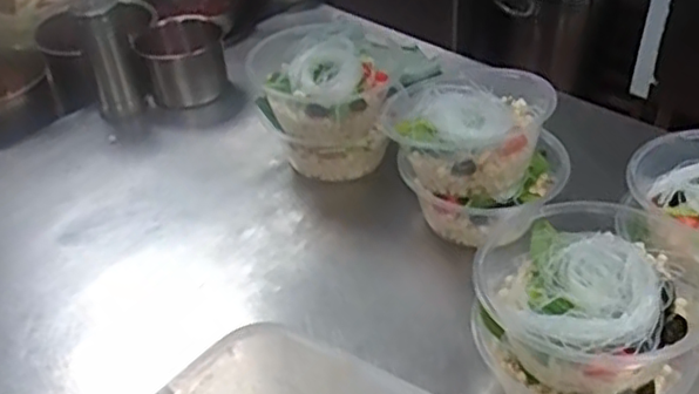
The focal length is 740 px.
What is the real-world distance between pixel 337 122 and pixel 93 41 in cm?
35.0

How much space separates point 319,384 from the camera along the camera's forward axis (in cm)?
49.6

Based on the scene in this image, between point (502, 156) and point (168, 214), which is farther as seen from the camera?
point (168, 214)

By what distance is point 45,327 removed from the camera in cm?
68.4

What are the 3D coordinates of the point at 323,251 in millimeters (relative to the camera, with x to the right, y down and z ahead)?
(-27, 55, 751)

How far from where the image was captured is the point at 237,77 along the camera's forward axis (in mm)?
1063

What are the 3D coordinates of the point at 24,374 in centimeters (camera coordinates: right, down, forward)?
(-28.3, 15.4, 64.4)

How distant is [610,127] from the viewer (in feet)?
3.29

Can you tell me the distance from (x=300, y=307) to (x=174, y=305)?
11.7 cm

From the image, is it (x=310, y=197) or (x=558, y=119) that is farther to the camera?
(x=558, y=119)

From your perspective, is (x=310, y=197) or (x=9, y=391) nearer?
(x=9, y=391)

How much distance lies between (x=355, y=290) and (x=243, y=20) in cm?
56.1

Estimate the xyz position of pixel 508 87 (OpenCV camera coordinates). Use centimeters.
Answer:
(16.0, -11.0, 74.5)

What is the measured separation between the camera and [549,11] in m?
1.81

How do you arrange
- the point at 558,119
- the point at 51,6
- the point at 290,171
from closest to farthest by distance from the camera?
the point at 290,171, the point at 558,119, the point at 51,6

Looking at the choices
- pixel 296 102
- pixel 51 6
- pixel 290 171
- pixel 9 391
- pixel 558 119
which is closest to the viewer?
pixel 9 391

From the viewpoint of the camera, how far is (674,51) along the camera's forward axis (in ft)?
4.94

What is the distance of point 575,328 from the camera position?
1.631 ft

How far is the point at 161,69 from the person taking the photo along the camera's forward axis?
93.6cm

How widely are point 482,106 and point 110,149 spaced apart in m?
0.45

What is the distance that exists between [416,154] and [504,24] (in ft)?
4.20

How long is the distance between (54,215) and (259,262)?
0.24 m

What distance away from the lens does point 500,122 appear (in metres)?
0.68
